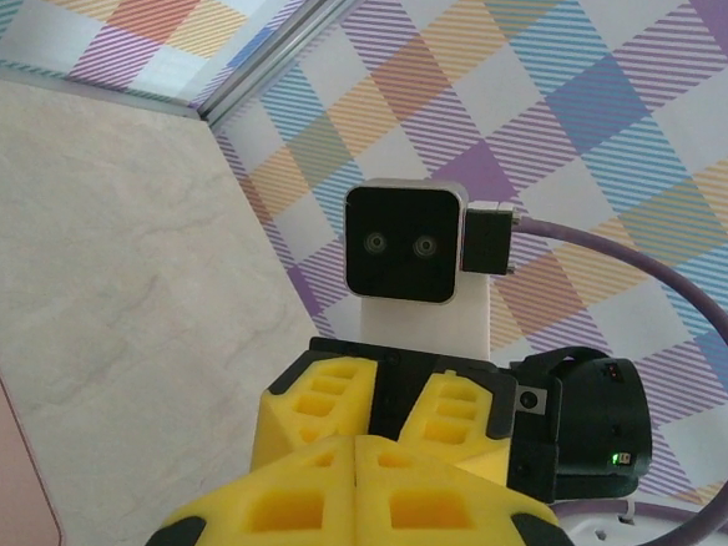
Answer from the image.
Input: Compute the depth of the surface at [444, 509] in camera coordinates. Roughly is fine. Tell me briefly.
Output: Depth: 3 in.
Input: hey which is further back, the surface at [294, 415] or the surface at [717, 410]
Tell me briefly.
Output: Looks like the surface at [717, 410].
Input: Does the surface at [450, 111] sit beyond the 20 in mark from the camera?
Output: yes
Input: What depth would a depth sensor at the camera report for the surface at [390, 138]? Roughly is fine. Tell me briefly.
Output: Close to 28 in.
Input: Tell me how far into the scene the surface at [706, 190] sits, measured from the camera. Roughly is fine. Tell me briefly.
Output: I'd say 23 in.
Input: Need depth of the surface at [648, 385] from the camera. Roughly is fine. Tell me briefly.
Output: Maybe 25 in.
